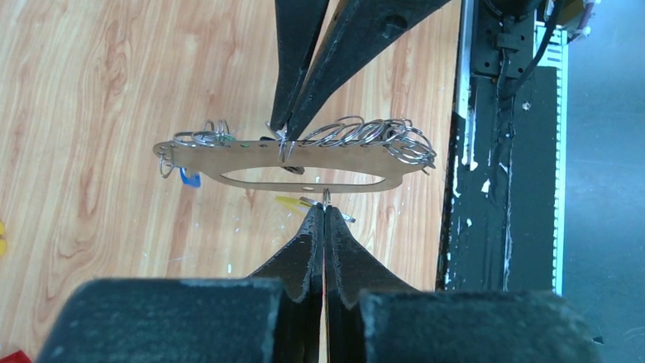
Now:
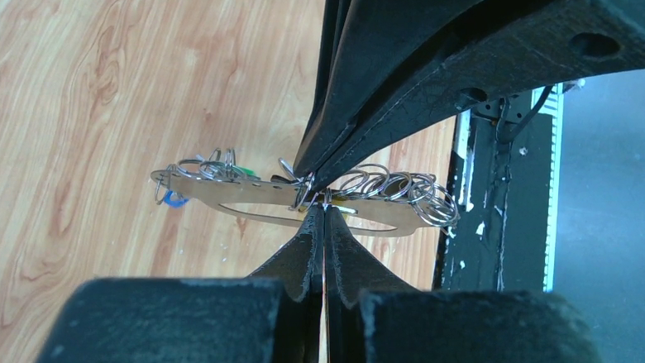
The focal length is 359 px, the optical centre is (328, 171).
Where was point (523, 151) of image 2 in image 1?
[526, 106]
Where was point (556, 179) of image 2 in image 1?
[563, 131]
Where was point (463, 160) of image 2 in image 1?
[465, 120]
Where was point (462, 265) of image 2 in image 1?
[469, 222]
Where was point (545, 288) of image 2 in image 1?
[555, 243]
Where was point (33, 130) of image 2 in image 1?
[55, 123]
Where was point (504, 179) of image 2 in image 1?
[508, 135]
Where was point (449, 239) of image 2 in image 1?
[454, 198]
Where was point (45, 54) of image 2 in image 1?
[59, 53]
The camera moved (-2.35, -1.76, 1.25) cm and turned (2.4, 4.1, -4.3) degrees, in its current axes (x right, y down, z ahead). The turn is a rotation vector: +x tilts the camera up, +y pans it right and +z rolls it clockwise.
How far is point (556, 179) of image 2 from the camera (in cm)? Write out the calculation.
Match in image 1: (563, 131)
Lens distortion: small
With the camera's turn undone = (563, 131) rotated by (-2.4, -4.1, 4.3) degrees = (529, 163)
Parallax in x = 529 - 556 = -27 px
Pixels from centre = 529 - 328 = 201 px
Depth = (focal length × move right - pixels from centre × move ahead) / parallax = (359 × (-2.35) - 201 × 1.25) / (-27) = (-843.65 - 251.25) / (-27) = -1094.9 / (-27) = 40.6 cm
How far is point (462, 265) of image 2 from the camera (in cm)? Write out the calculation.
Match in image 1: (469, 222)
Lens distortion: small
With the camera's turn undone = (469, 222) rotated by (-2.4, -4.1, 4.3) degrees = (436, 245)
Parallax in x = 436 - 462 = -26 px
Pixels from centre = 436 - 328 = 108 px
Depth = (focal length × move right - pixels from centre × move ahead) / parallax = (359 × (-2.35) - 108 × 1.25) / (-26) = (-843.65 - 135) / (-26) = -978.65 / (-26) = 37.6 cm
